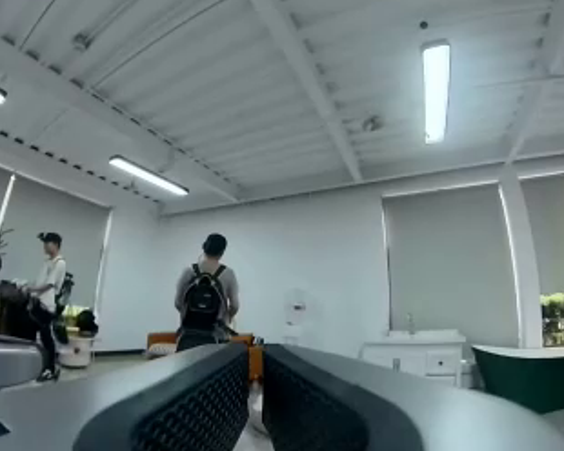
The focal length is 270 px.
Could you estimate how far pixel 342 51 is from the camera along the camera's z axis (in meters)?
1.796

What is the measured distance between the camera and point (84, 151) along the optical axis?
3.081 m

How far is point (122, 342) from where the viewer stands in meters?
4.091

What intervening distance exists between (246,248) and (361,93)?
2785 millimetres

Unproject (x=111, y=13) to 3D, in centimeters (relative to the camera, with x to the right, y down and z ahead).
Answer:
(-112.6, -142.9, 133.6)

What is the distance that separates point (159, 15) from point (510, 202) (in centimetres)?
409.3

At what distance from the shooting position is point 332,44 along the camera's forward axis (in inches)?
68.42

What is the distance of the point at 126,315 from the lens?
4.234 m

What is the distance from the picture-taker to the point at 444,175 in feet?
10.922

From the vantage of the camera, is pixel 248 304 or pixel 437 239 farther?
pixel 248 304

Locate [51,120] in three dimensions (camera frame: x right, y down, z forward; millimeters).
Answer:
(-2605, -1174, 2369)

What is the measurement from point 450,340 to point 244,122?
2.974 metres

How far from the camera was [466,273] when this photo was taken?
2.979 meters

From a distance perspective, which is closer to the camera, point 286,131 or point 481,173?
point 286,131

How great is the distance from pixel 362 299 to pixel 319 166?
180.0 cm

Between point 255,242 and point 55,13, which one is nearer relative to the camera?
point 55,13

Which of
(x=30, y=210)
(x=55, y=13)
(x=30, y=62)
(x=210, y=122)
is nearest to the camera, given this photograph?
(x=55, y=13)

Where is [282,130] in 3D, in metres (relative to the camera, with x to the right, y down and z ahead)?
(0.018, -1.003, 2.775)

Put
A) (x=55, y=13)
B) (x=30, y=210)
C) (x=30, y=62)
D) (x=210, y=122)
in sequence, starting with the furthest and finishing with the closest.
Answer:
(x=30, y=210)
(x=210, y=122)
(x=30, y=62)
(x=55, y=13)

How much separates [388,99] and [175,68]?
1872mm

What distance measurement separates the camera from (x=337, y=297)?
350.4 centimetres

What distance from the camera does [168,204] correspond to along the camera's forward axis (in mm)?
5054

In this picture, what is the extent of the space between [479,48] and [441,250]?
228.9 cm
